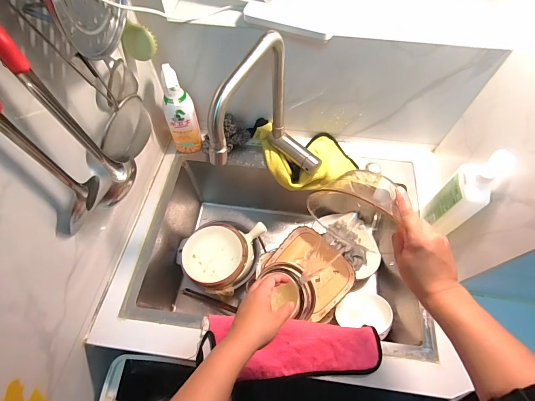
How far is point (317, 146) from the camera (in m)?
0.70
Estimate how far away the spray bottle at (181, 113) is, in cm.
67.0
